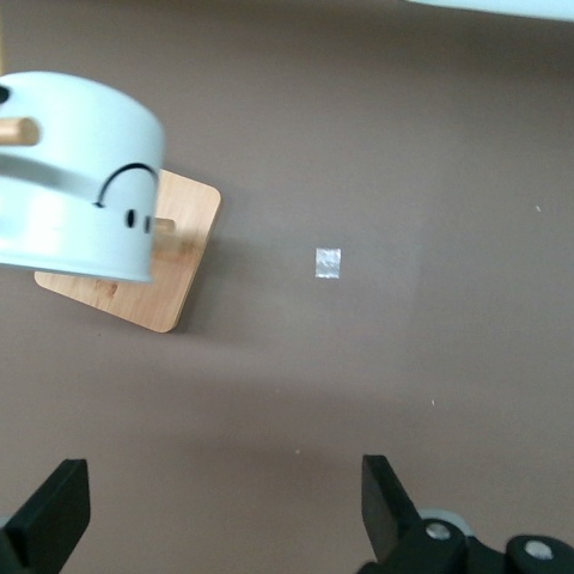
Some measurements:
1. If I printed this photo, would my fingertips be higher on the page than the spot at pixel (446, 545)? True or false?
true
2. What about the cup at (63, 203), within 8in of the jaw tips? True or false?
true
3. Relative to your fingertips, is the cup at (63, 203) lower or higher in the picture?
higher
